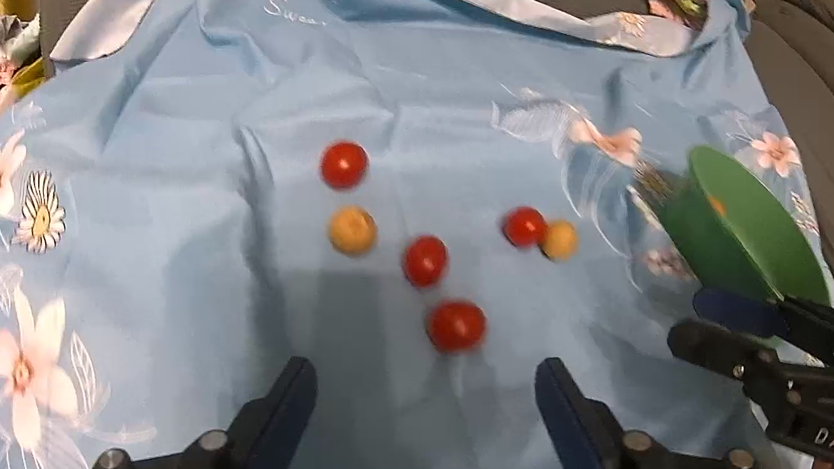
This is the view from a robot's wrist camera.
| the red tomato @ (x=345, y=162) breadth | 1 inch |
